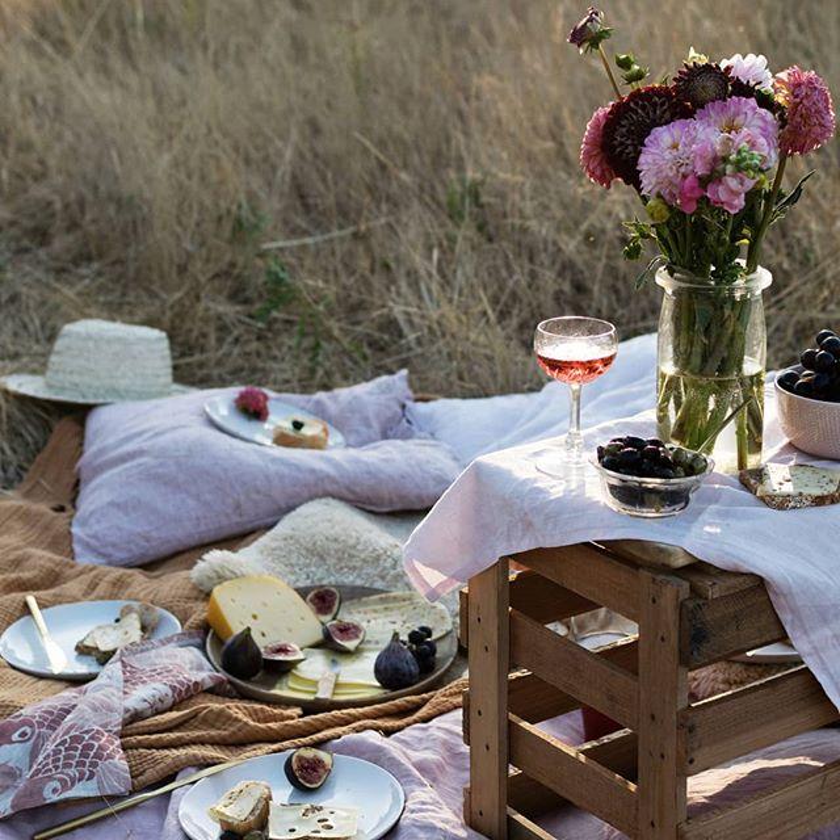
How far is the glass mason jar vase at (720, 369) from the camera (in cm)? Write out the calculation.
Endpoints: (725, 284), (725, 470)
Physical size: about 30.9 cm
Size in pixels = 470 - 284 = 186 px
Focal length: about 1470 px
Distance from the camera = focal length * physical size / size in pixels = 1470 * 30.9 / 186 = 244.2 cm
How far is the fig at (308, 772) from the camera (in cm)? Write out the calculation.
Endpoints: (283, 766), (332, 766)
Physical size: about 9.4 cm
Size in pixels = 332 - 283 = 49 px
Distance from the camera = focal length * physical size / size in pixels = 1470 * 9.4 / 49 = 282.0 cm
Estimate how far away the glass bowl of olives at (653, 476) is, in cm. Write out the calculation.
Endpoints: (596, 467), (712, 467)
Physical size: about 17.9 cm
Size in pixels = 712 - 596 = 116 px
Distance from the camera = focal length * physical size / size in pixels = 1470 * 17.9 / 116 = 226.8 cm
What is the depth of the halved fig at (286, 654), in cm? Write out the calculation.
Endpoints: (262, 658), (304, 654)
Physical size: about 9.7 cm
Size in pixels = sqrt((304 - 262)^2 + (658 - 654)^2) = 42 px
Distance from the camera = focal length * physical size / size in pixels = 1470 * 9.7 / 42 = 339.5 cm
